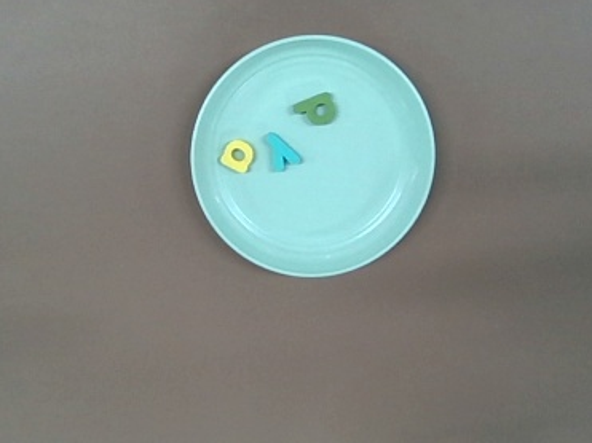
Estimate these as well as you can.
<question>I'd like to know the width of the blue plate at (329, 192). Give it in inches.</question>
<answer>7.8 in</answer>
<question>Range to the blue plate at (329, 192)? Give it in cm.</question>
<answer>53.2 cm</answer>
